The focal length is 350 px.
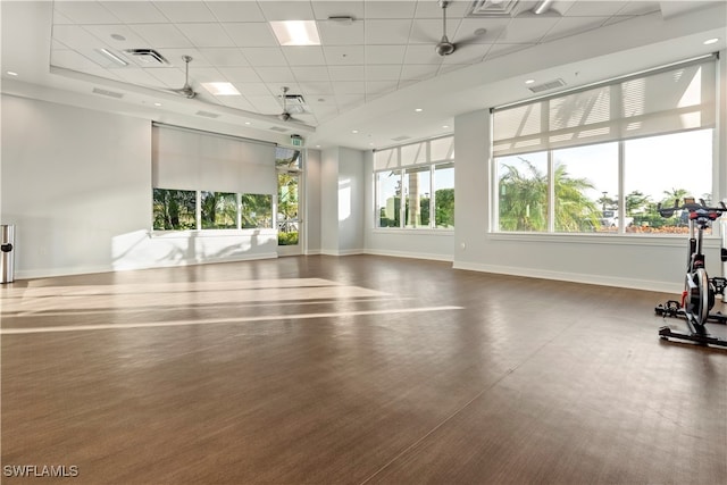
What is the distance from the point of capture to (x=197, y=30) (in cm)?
498

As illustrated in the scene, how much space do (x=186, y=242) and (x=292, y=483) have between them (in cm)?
890

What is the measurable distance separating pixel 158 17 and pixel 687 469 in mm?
6535

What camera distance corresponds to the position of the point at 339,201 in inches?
446

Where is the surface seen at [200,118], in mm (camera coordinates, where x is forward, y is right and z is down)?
(8672, -4061, -3085)

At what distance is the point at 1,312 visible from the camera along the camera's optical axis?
414 centimetres

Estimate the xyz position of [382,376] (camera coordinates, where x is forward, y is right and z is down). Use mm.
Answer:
(2375, 128, 915)

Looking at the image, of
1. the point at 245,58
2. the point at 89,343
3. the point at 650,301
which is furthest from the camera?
the point at 245,58

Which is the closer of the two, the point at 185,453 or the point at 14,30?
the point at 185,453

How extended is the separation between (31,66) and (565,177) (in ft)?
31.8

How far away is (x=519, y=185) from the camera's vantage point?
7.34 metres

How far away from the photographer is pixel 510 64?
5.80m

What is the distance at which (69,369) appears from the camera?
2508 mm

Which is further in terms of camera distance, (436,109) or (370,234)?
(370,234)

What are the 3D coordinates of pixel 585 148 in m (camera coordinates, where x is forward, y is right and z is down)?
(6.38, 4.07, -1.73)

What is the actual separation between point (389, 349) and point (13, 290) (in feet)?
21.3

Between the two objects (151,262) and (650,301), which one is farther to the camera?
(151,262)

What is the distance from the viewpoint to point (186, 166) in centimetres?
898

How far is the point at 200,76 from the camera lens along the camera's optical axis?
6625 millimetres

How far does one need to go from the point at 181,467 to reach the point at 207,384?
834mm

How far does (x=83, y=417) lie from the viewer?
186 centimetres

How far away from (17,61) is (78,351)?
231 inches

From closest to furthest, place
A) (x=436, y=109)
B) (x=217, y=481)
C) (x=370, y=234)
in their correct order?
(x=217, y=481) < (x=436, y=109) < (x=370, y=234)
